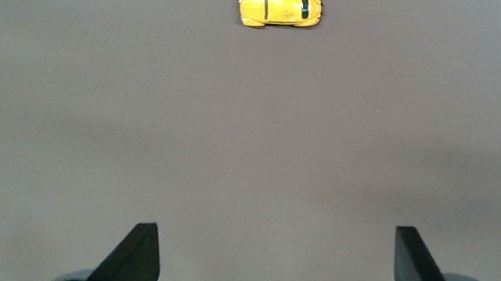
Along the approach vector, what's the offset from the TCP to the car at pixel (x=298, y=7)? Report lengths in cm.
Roughly 36.5 cm ahead of the tips.
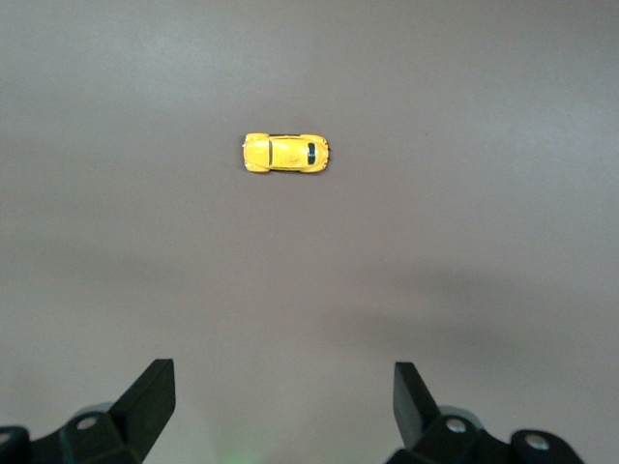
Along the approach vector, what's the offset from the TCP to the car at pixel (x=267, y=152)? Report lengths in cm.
Roughly 30.9 cm ahead of the tips.
